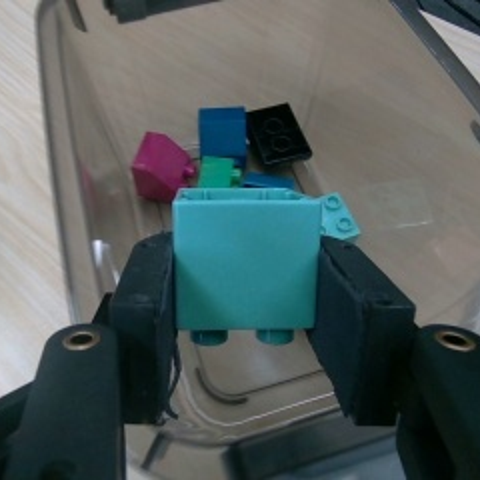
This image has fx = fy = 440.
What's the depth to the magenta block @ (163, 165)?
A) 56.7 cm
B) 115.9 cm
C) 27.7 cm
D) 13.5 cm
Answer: C) 27.7 cm
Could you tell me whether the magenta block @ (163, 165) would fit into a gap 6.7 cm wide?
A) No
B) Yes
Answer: B) Yes
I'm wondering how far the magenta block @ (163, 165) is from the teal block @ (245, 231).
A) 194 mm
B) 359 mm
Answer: A) 194 mm
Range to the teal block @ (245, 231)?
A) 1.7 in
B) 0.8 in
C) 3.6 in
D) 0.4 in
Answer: C) 3.6 in
